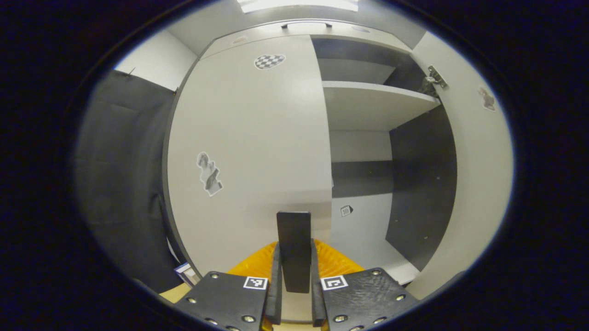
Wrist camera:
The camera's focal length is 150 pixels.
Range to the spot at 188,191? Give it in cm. 17.4cm
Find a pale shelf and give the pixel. 372,94
